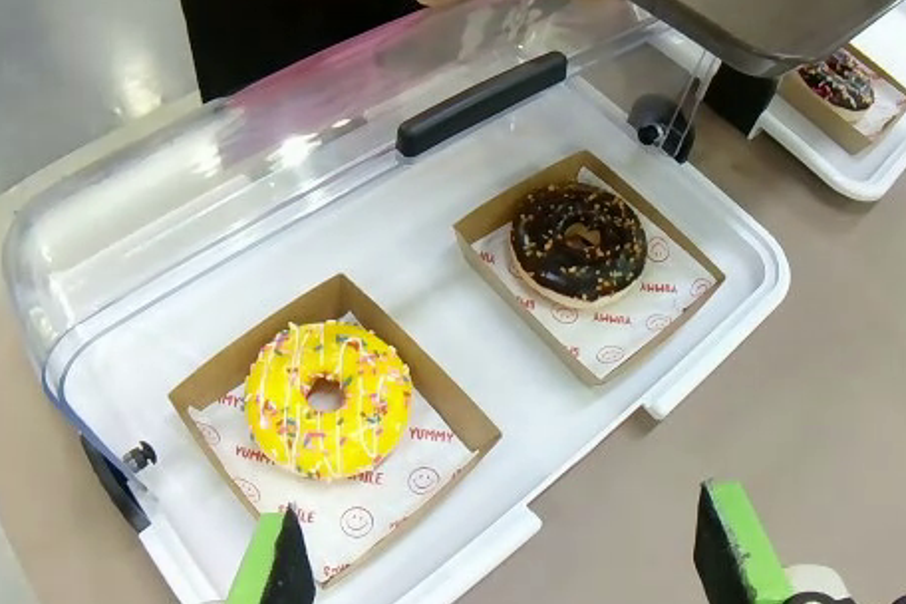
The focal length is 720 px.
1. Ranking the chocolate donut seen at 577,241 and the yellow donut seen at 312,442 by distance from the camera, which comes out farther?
The chocolate donut
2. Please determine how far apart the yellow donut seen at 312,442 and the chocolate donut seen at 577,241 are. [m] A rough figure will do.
0.22 metres
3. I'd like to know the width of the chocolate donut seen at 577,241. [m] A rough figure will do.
0.09 metres
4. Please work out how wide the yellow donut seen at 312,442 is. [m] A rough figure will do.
0.09 metres
